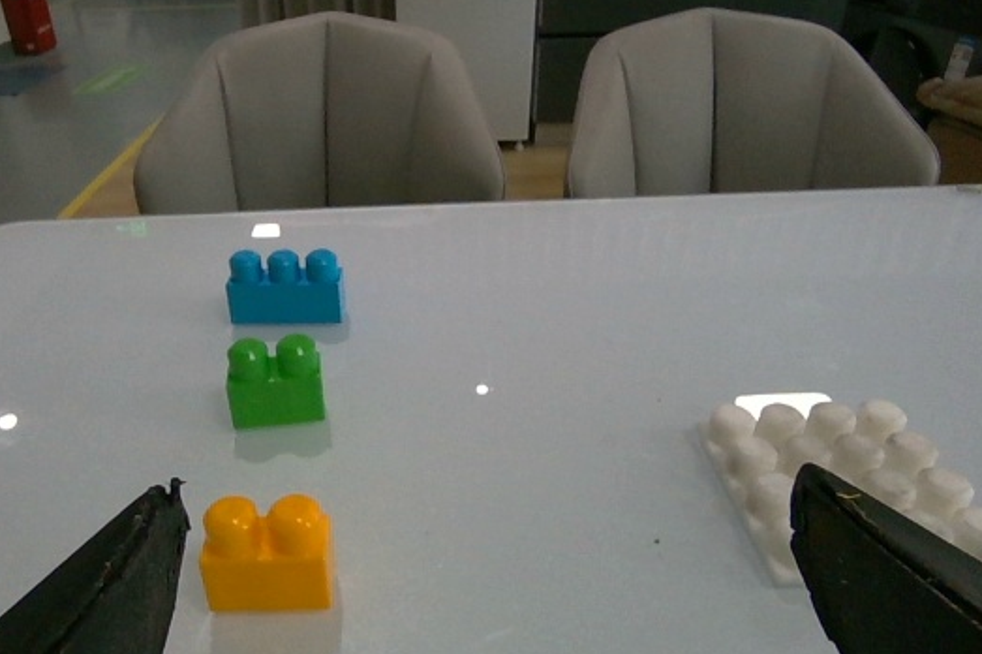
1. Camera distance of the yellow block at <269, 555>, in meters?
Roughly 0.368 meters from the viewpoint.
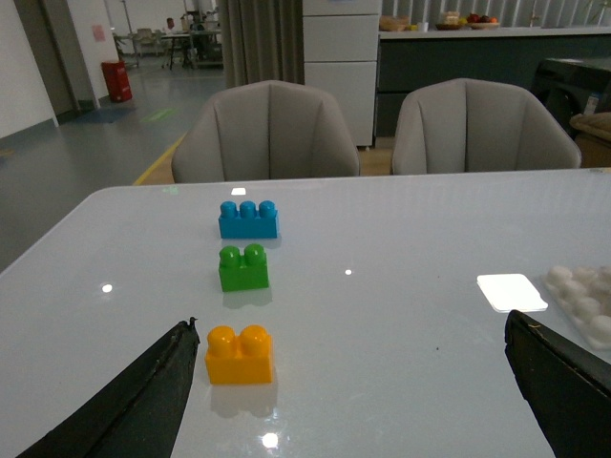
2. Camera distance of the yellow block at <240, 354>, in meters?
Roughly 0.369 meters from the viewpoint.
